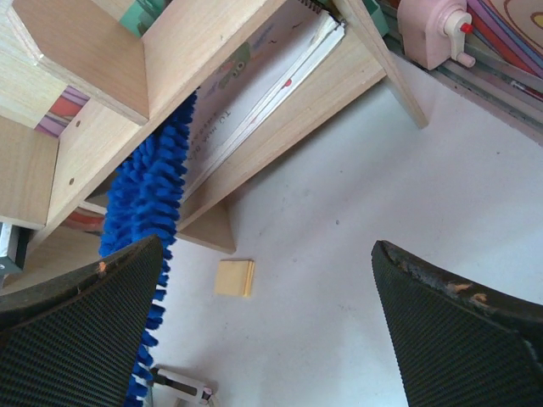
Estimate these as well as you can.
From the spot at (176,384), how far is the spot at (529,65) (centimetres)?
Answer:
61.4
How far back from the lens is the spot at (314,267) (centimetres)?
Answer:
43.2
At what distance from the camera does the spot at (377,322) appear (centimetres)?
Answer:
36.3
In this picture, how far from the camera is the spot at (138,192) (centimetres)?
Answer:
31.8
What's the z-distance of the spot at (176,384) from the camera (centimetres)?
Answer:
48.5
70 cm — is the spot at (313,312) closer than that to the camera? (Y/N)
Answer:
Y
